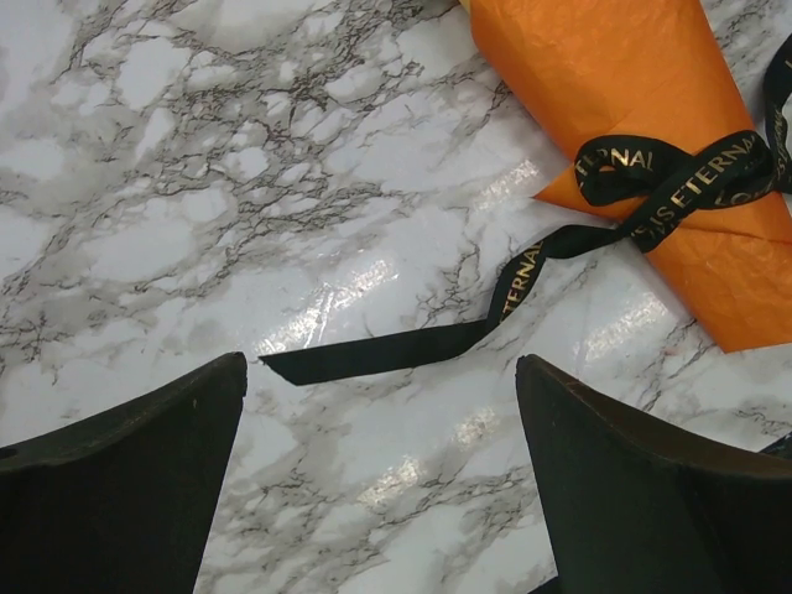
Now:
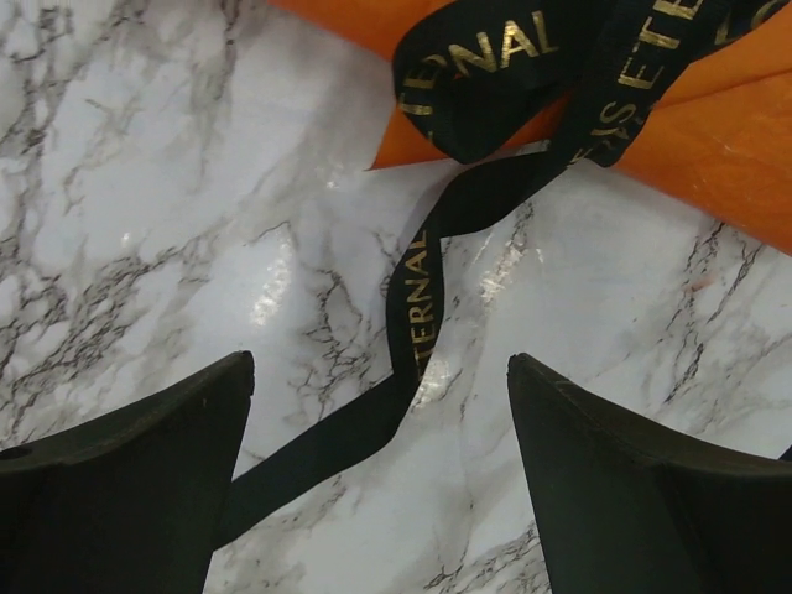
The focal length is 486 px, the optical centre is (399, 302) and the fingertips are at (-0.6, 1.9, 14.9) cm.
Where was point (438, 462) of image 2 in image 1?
[476, 392]
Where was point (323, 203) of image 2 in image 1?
[491, 209]
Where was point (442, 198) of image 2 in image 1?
[554, 233]
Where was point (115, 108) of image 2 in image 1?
[416, 115]
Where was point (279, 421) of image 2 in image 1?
[396, 317]
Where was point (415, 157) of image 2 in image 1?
[558, 201]
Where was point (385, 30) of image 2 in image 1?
[578, 137]
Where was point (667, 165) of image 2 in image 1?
[676, 262]
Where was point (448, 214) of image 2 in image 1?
[553, 244]
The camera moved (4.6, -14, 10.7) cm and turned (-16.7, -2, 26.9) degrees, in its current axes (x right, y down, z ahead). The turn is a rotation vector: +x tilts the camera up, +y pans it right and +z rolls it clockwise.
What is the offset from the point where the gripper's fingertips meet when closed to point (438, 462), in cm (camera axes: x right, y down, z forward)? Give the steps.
Match in image 1: (476, 392)
Lens distortion: small
With the camera's turn undone = (476, 392) rotated by (16.7, 2, -26.9) degrees = (493, 205)
Parallax in y = 205 - 462 = -257 px
Pixels from centre = 205 - 302 = -97 px
Depth = (focal length · move down - pixels from centre · move ahead) / parallax = (486 · (-14) - (-97) · 10.7) / (-257) = (-6804 - (-1037.9)) / (-257) = -5766.1 / (-257) = 22.4 cm
Right of the camera = (x - centre x) · depth / focal length = (438 - 399) · 22.4 / 486 = 1.8 cm
Down from the camera = (y - centre y) · depth / focal length = (462 - 302) · 22.4 / 486 = 7.4 cm
From the fingertips = (right, down, depth) - fingertips = (1.8, 7.4, 22.4) - (-0.6, 1.9, 14.9) = (2.4, 5.5, 7.5) cm
Between the fingers? no
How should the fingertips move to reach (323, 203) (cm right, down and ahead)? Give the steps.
Match in image 1: (491, 209)
Lens distortion: small
With the camera's turn undone = (491, 209) rotated by (16.7, 2, -26.9) degrees = (426, 11)
Parallax in y = 11 - 203 = -192 px
Pixels from centre = 11 - 302 = -291 px
Depth = (focal length · move down - pixels from centre · move ahead) / parallax = (486 · (-14) - (-291) · 10.7) / (-192) = (-6804 - (-3113.7)) / (-192) = -3690.3 / (-192) = 19.2 cm
Right of the camera = (x - centre x) · depth / focal length = (323 - 399) · 19.2 / 486 = -3.0 cm
Down from the camera = (y - centre y) · depth / focal length = (203 - 302) · 19.2 / 486 = -3.9 cm
From the fingertips = (right, down, depth) - fingertips = (-3.0, -3.9, 19.2) - (-0.6, 1.9, 14.9) = (-2.4, -5.8, 4.3) cm
Between the fingers? no
